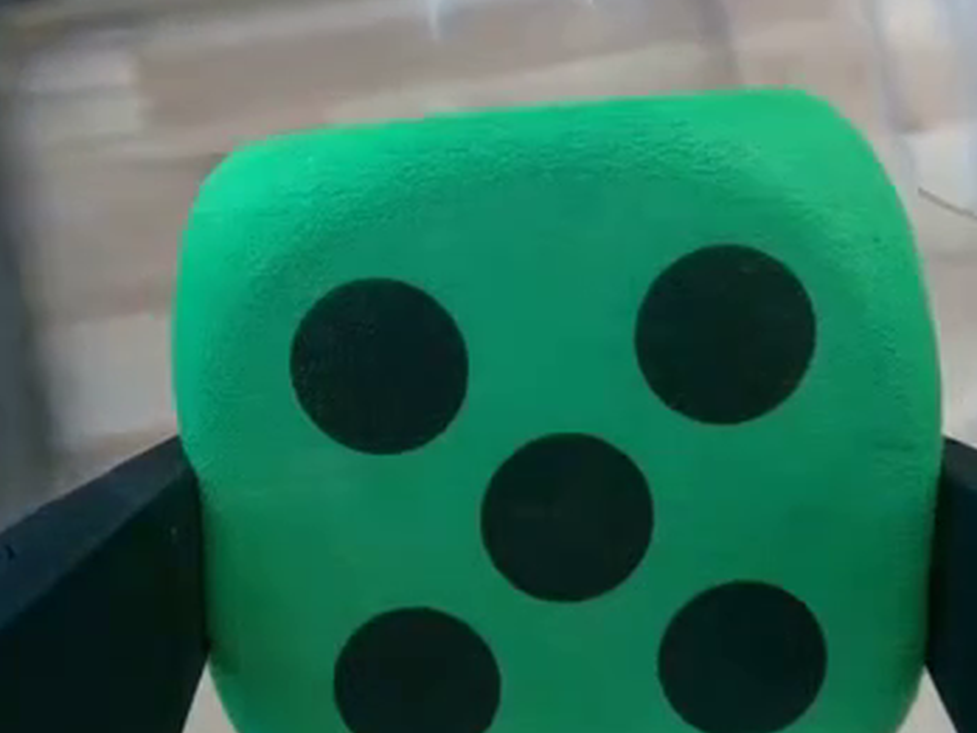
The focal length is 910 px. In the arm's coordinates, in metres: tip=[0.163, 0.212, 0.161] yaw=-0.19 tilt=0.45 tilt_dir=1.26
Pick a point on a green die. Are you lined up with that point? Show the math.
Green die: pixel (560, 344)
Spot straight below the gripper: (561, 453)
Error right in the picture ≈ -0.003 m
Error up in the picture ≈ 0.012 m
Picture right, in the arm's axes = (cos(yaw), sin(yaw)) = (cos(-0.19), sin(-0.19)) = (0.982, -0.189)
Picture up, in the arm's axes = (-sin(yaw), cos(yaw)) = (0.189, 0.982)
Move = error right × picture right + error up × picture up = -0.003 × (0.982, -0.189) + 0.012 × (0.189, 0.982) = (-0.001, 0.012) m
Target = tip + move = (0.163, 0.212) + (-0.001, 0.012) = (0.162, 0.224) m
Length of the move = √((-0.001)² + 0.012²) = 0.012 m
Lined up (within 0.02 m)? 0.012 < 0.02, so yes
